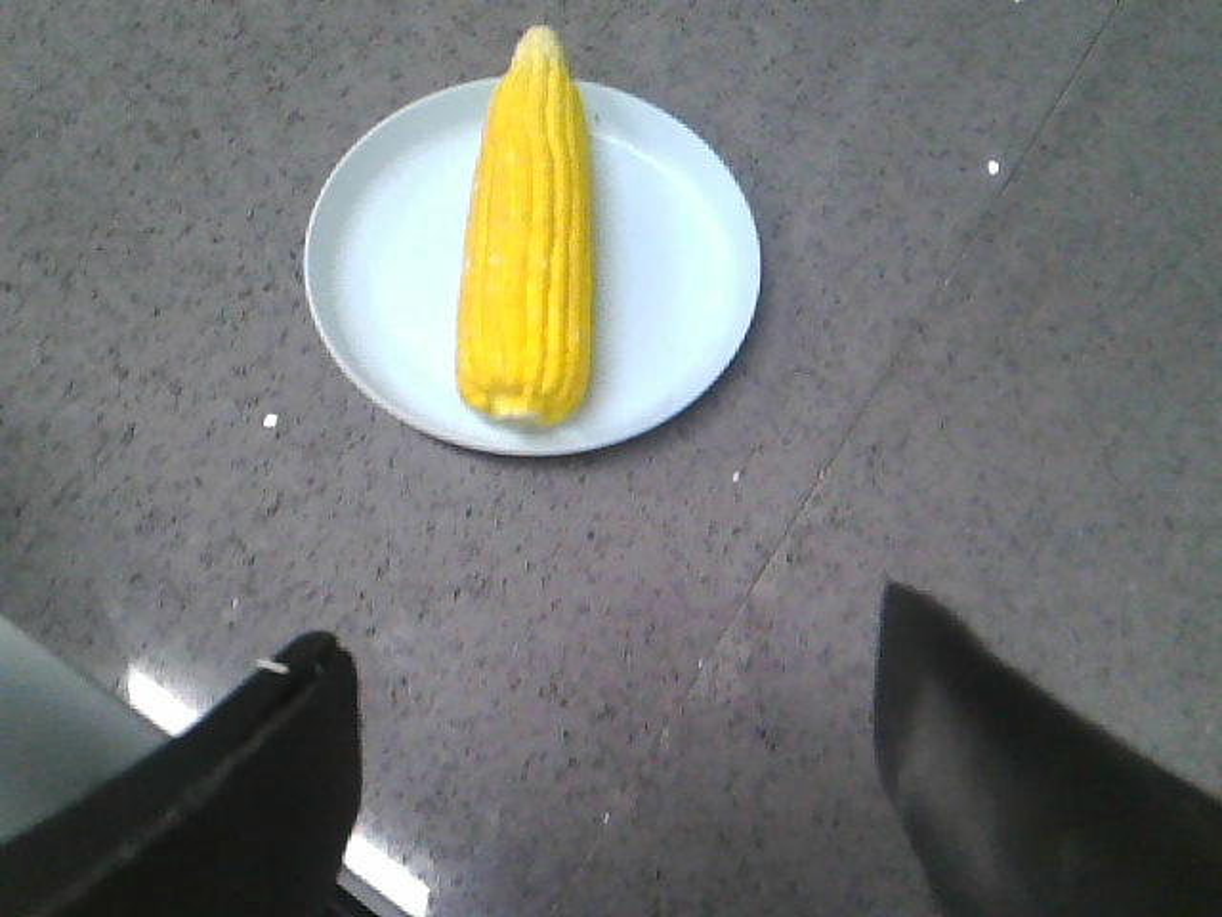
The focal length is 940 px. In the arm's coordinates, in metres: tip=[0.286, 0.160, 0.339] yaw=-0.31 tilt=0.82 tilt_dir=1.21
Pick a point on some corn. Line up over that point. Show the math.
Corn: at (527, 258)
Going straight down, the gripper lands at: (597, 832)
Gap right in the picture ≈ -0.025 m
Gap up in the picture ≈ 0.192 m
Picture right, in the arm's axes = (cos(yaw), sin(yaw)) = (cos(-0.31), sin(-0.31)) = (0.952, -0.305)
Picture up, in the arm's axes = (-sin(yaw), cos(yaw)) = (0.305, 0.952)
Move = gap right * picture right + gap up * picture up = -0.025 * (0.952, -0.305) + 0.192 * (0.305, 0.952) = (0.035, 0.190) m
New position = tip + move = (0.286, 0.160) + (0.035, 0.190) = (0.321, 0.350) m
Length of the move = sqrt(0.035^2 + 0.190^2) = 0.193 m
Lined up before the move (within 0.02 m)? 0.193 >= 0.02, so no
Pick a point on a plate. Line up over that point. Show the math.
Plate: at (676, 239)
Going straight down, the gripper lands at: (597, 832)
Gap right in the picture ≈ 0.037 m
Gap up in the picture ≈ 0.235 m
Picture right, in the arm's axes = (cos(yaw), sin(yaw)) = (cos(-0.31), sin(-0.31)) = (0.952, -0.305)
Picture up, in the arm's axes = (-sin(yaw), cos(yaw)) = (0.305, 0.952)
Move = gap right * picture right + gap up * picture up = 0.037 * (0.952, -0.305) + 0.235 * (0.305, 0.952) = (0.107, 0.212) m
New position = tip + move = (0.286, 0.160) + (0.107, 0.212) = (0.393, 0.372) m
Length of the move = sqrt(0.107^2 + 0.212^2) = 0.237 m
Lined up before the move (within 0.02 m)? 0.237 >= 0.02, so no
